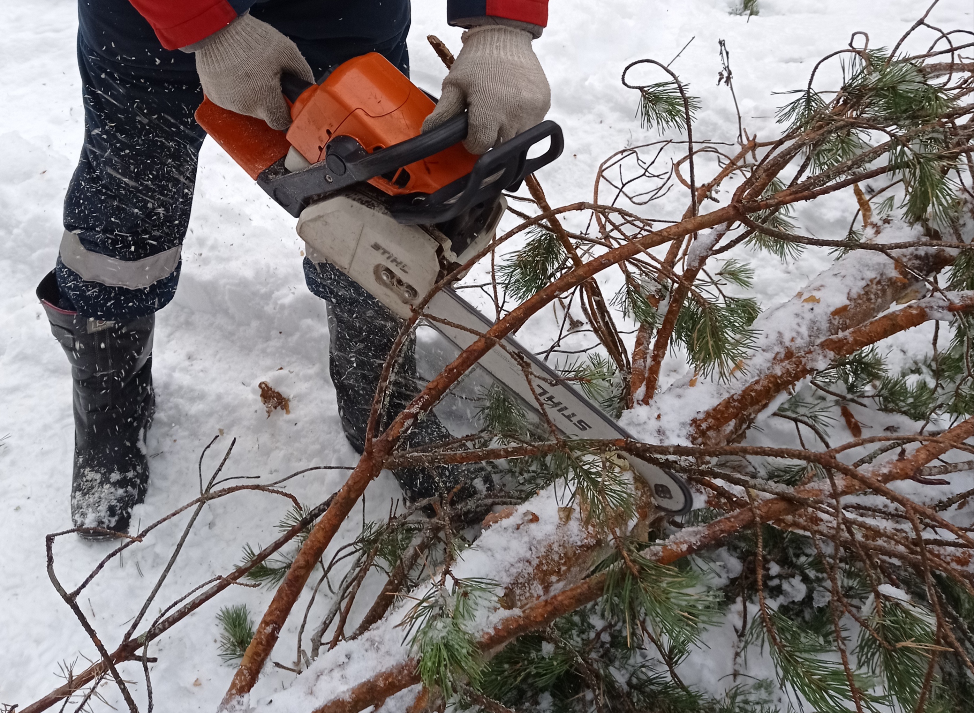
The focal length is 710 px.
Looking at this photo, what's the depth of the black rubber boot located at (x=105, y=410)? Give it in centimeters. Use a full sentence.
Seen from the camera, the black rubber boot located at (x=105, y=410) lies at a depth of 99.8cm.
Depth to the beige glove located at (x=494, y=87), please. Give it in centimeters. Use a full sentence.
The camera depth at the beige glove located at (x=494, y=87) is 68.0cm.
Depth estimate for the chainsaw front handle located at (x=403, y=155), please. Give it in centimeters. Use a full sentence.
In this image, the depth of the chainsaw front handle located at (x=403, y=155) is roughly 62.8cm.
